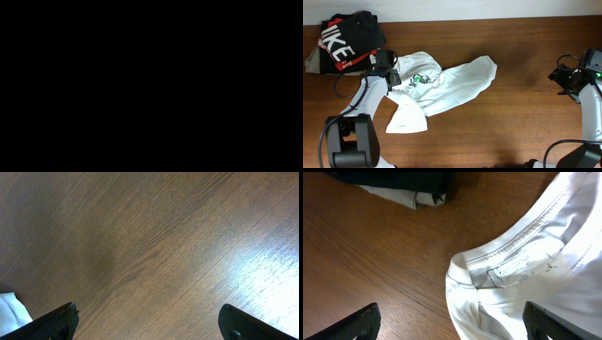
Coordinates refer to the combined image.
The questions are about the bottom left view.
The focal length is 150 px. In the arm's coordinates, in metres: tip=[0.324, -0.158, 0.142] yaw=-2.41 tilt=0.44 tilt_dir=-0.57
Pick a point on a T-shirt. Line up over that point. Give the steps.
T-shirt: pixel (9, 308)
Going straight down, the gripper lands at: (159, 276)
Offset right in the image ≈ -0.264 m
Offset up in the image ≈ -0.062 m
Image right, in the arm's axes = (cos(yaw), sin(yaw)) = (cos(-2.41), sin(-2.41)) = (-0.744, -0.668)
Image up, in the arm's axes = (-sin(yaw), cos(yaw)) = (0.668, -0.744)
Move = offset right × image right + offset up × image up = -0.264 × (-0.744, -0.668) + (-0.062) × (0.668, -0.744) = (0.155, 0.222) m
New position = tip + move = (0.324, -0.158) + (0.155, 0.222) = (0.479, 0.064) m
Length of the move = √(0.155² + 0.222²) = 0.271 m
Lined up to begin with (within 0.02 m)? 0.271 ≥ 0.02, so no
